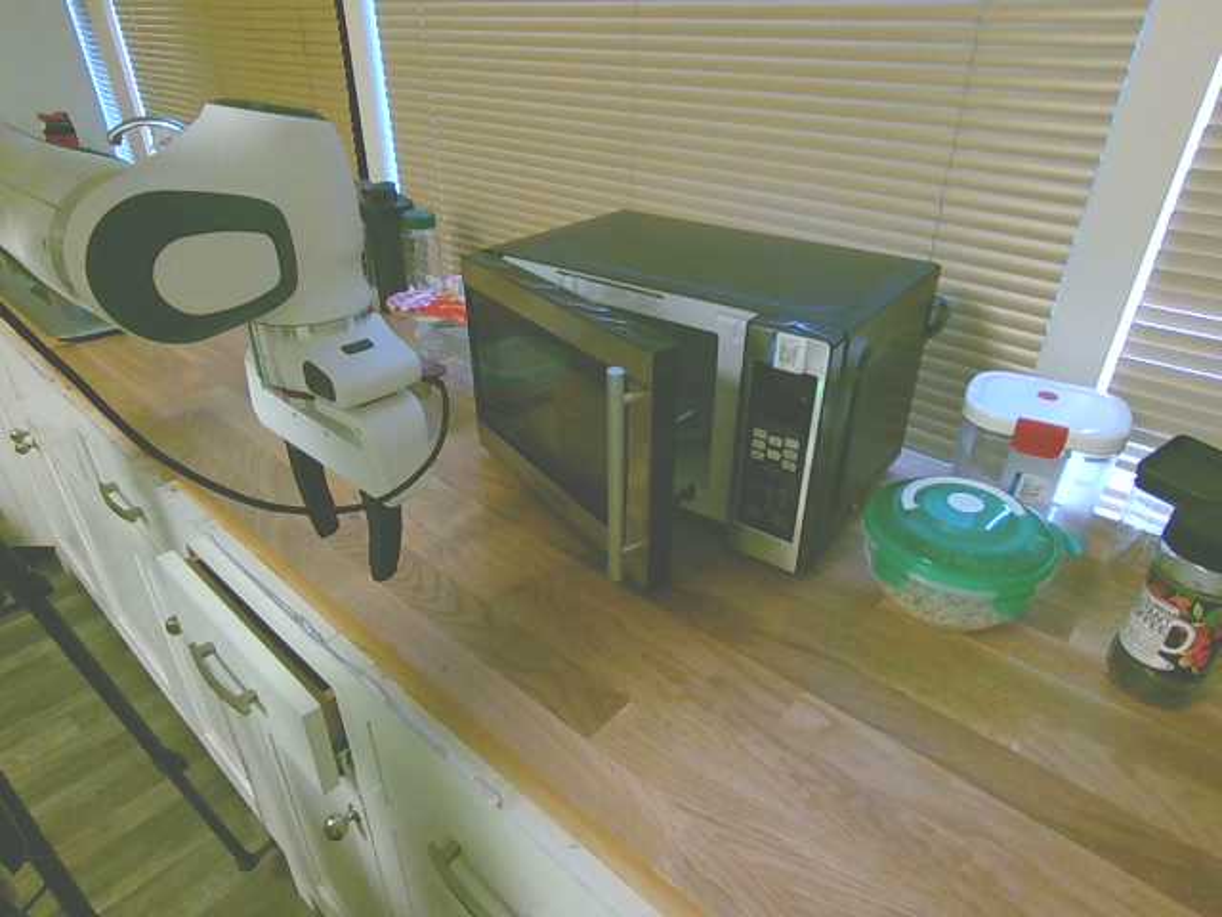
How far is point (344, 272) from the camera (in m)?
0.507
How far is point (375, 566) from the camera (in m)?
0.606
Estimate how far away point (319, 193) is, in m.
0.473
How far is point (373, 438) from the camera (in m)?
0.504
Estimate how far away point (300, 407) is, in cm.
57.7
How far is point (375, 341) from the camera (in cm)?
52.5
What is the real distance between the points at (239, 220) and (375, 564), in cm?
28.3
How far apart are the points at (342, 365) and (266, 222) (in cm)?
9.8
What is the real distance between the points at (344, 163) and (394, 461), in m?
0.196
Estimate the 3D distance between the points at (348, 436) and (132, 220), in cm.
18.9
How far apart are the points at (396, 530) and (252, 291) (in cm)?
22.2
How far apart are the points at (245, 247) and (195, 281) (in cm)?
3.4
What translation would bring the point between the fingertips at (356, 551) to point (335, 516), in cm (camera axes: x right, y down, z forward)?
-2.5, -2.8, 2.0
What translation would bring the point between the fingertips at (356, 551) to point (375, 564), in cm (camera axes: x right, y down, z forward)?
2.9, 0.6, -4.2
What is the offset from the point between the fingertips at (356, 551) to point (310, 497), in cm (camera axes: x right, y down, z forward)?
-3.7, -4.6, -0.5
